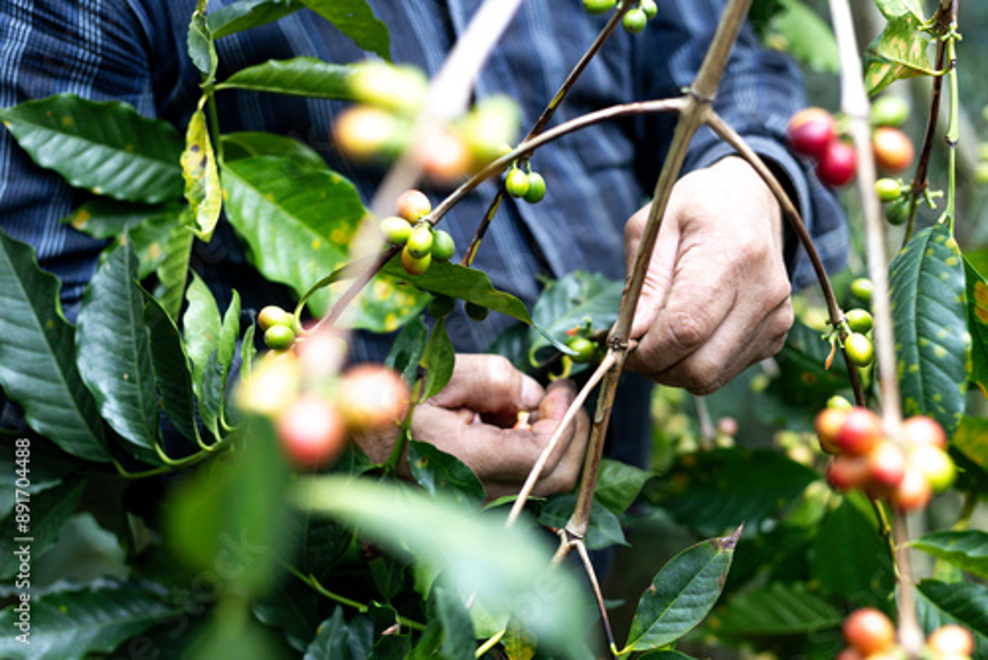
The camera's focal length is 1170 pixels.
How far does the cluster of coffee cherries seen at (398, 119) extend at its longest?
=> 3.8 centimeters
